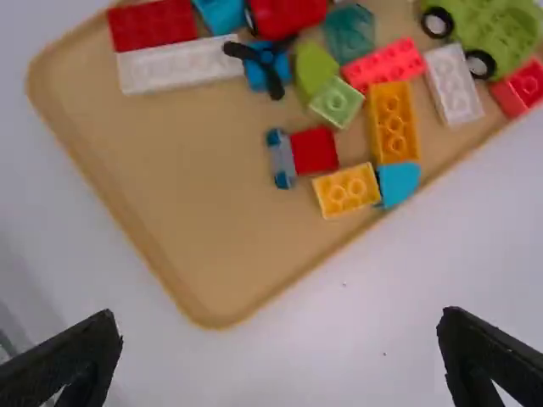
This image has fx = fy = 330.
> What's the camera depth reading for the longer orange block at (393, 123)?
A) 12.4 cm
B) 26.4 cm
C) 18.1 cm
B
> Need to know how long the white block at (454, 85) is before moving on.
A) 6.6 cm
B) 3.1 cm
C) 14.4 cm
A
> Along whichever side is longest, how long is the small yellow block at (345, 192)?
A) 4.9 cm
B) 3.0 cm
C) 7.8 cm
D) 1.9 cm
A
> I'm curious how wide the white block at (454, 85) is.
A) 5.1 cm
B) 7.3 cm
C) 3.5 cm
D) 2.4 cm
C
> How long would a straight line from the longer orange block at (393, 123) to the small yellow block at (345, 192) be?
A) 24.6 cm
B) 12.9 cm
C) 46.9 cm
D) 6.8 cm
D
